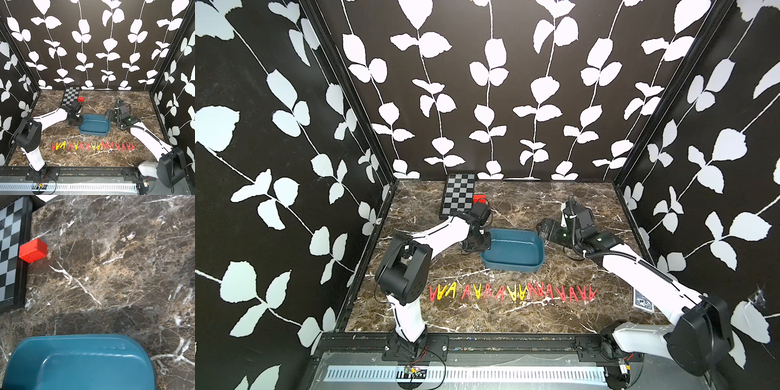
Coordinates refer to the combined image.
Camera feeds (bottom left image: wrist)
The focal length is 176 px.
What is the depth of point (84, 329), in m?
0.321
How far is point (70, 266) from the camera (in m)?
0.368
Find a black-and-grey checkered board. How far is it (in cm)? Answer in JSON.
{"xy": [0, 259], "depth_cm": 43.7}
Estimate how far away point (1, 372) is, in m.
0.396
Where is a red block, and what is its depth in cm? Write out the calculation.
Pixel: (32, 250)
Opposite edges: (18, 256), (47, 245)
Size in pixels = √((47 − 18)² + (256 − 245)²) = 31 px
Physical size ≈ 6.8 cm
Distance = focal length × physical size ÷ size in pixels = 176 × 6.8 ÷ 31 = 38.6 cm
